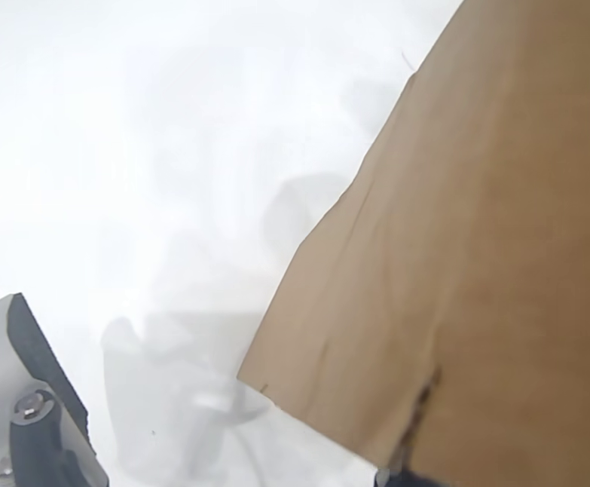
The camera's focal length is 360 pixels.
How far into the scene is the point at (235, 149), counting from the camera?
around 213 millimetres
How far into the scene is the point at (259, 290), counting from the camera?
around 192 millimetres
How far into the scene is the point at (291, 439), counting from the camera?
around 172 millimetres
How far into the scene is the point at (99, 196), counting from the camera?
around 185 millimetres
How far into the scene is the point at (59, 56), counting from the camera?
around 202 millimetres
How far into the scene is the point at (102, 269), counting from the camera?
around 174 millimetres
